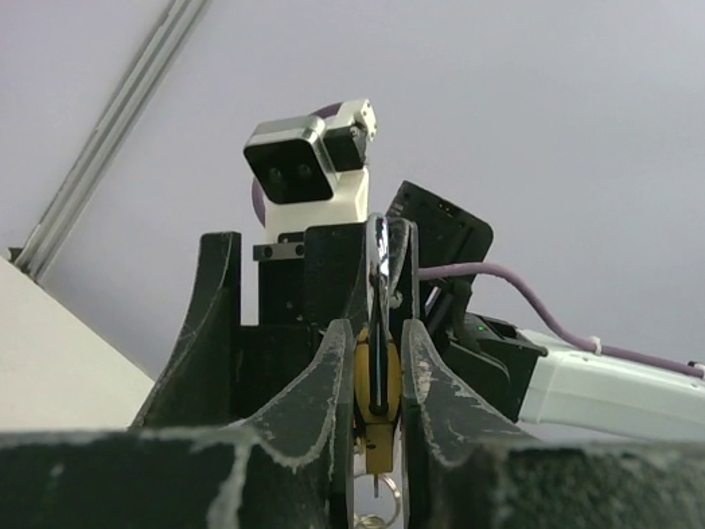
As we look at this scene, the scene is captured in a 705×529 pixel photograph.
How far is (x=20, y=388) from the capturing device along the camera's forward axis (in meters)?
0.596

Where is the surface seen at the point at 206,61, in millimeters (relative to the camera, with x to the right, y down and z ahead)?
(-227, -318, 835)

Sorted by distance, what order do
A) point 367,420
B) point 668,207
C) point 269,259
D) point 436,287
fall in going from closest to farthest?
point 367,420 → point 269,259 → point 436,287 → point 668,207

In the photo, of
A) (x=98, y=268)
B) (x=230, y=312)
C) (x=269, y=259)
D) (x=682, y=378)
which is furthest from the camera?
(x=98, y=268)

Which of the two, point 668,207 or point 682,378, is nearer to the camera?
point 682,378

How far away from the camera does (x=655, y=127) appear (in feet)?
2.217

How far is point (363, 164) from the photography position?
291 mm

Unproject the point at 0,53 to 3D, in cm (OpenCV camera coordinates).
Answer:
(-42.6, -25.7, 66.2)

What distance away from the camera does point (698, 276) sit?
661 mm

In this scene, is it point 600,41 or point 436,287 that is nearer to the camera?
point 436,287

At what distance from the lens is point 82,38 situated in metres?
0.740

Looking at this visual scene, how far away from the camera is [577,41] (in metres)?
0.701

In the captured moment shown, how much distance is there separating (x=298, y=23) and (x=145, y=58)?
24.6cm

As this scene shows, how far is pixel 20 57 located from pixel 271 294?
1.988ft

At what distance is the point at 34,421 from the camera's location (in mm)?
564

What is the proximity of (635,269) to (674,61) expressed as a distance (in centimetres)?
28.6

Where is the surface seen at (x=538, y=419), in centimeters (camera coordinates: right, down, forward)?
(12.8, 10.7, 35.3)

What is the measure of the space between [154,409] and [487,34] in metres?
0.697

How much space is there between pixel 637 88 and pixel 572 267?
258 mm

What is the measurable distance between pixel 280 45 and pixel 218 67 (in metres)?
0.105

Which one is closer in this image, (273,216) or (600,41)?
(273,216)

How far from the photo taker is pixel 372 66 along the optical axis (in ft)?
2.528

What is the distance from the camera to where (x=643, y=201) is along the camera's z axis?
67.9cm
